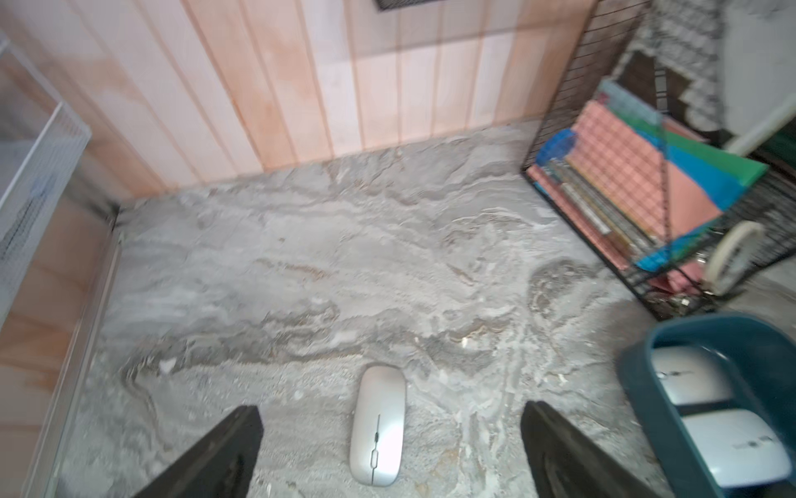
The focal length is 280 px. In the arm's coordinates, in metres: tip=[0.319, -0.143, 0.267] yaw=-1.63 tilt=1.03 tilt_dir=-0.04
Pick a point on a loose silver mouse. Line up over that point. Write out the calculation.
Loose silver mouse: pixel (379, 426)
Where the gripper would land: (397, 433)
Error right in the picture ≈ -0.019 m
Error up in the picture ≈ 0.005 m
Picture right, in the arm's axes = (cos(yaw), sin(yaw)) = (cos(-1.63), sin(-1.63)) = (-0.059, -0.998)
Picture up, in the arm's axes = (-sin(yaw), cos(yaw)) = (0.998, -0.059)
Move = error right × picture right + error up × picture up = -0.019 × (-0.059, -0.998) + 0.005 × (0.998, -0.059) = (0.006, 0.019) m
Goal = tip + move = (0.319, -0.143) + (0.006, 0.019) = (0.325, -0.124) m
Distance to move = √(0.006² + 0.019²) = 0.01992 m
Lined up already (within 0.02 m)? 0.01992 < 0.02, so yes
